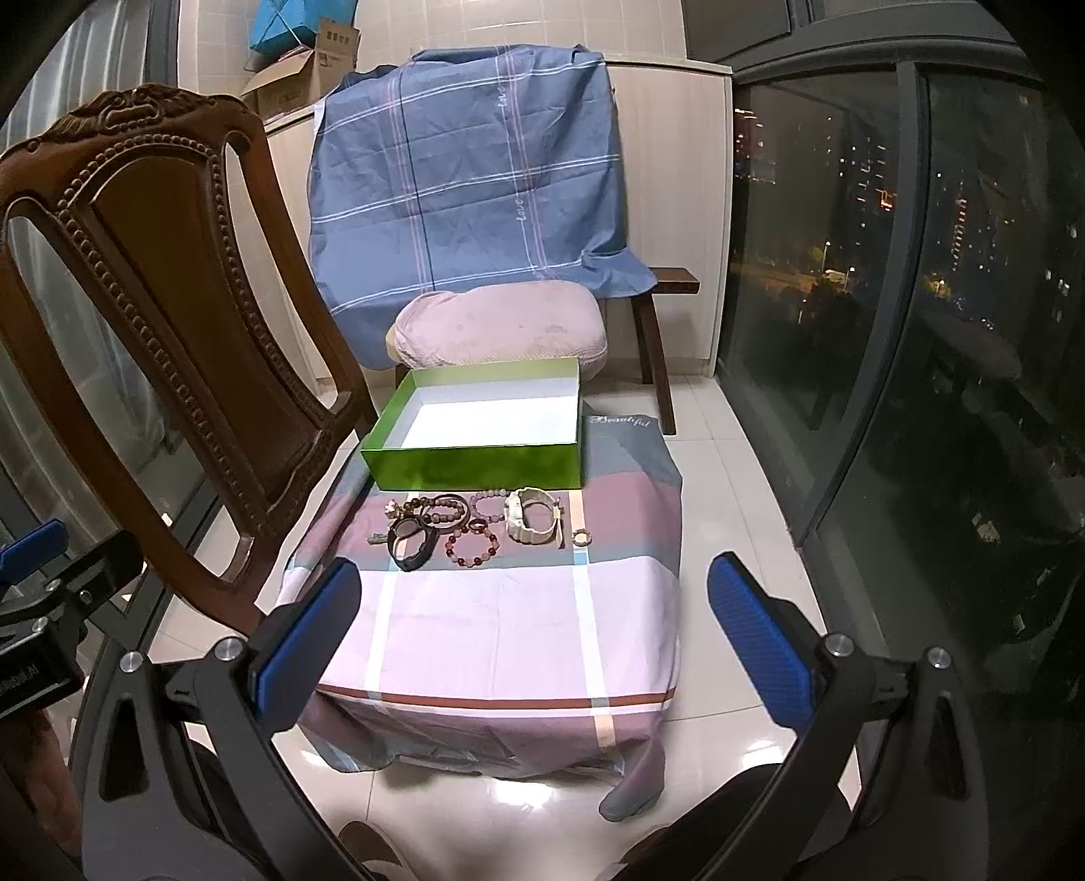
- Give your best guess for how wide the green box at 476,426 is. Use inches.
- Roughly 11.6 in.
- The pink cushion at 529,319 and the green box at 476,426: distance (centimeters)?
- Estimated: 23.8 cm.
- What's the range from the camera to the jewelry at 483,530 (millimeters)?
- I'd estimate 468 mm.
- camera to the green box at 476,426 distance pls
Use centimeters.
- The green box at 476,426 sits about 62.5 cm away.
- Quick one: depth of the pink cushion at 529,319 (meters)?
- Estimated at 0.734 m.
